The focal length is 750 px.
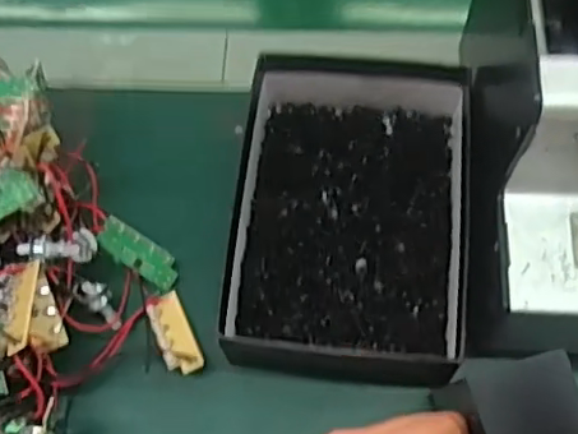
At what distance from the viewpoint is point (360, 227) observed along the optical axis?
1.310 feet

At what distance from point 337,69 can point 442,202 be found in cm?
9.2

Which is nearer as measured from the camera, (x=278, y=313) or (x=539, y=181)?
(x=539, y=181)

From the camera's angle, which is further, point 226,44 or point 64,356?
point 226,44

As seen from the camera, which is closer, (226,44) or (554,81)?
(554,81)

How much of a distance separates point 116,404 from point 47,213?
0.10 metres

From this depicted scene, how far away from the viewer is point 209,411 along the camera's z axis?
14.75 inches

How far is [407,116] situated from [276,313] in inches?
5.45

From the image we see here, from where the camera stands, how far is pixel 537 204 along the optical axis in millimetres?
326

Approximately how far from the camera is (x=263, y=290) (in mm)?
379

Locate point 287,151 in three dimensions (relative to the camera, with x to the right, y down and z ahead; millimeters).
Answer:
(-1, -37, 418)

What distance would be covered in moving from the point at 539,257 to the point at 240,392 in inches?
6.31

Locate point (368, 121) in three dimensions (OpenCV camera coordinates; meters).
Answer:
(0.045, -0.054, 0.427)

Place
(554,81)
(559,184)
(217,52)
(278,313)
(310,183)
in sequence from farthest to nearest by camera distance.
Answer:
1. (217,52)
2. (310,183)
3. (278,313)
4. (559,184)
5. (554,81)

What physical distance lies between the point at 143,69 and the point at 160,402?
0.664 feet

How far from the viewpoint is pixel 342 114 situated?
0.43m

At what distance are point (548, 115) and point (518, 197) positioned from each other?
0.06 metres

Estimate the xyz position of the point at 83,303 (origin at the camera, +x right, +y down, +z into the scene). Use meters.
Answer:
(-0.105, 0.044, 0.384)

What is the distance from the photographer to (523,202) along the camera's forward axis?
0.33m

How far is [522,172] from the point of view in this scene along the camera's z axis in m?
0.33

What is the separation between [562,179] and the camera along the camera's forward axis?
32.6cm

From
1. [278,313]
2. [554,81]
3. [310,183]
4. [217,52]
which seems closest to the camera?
[554,81]

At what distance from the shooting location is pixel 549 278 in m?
0.31
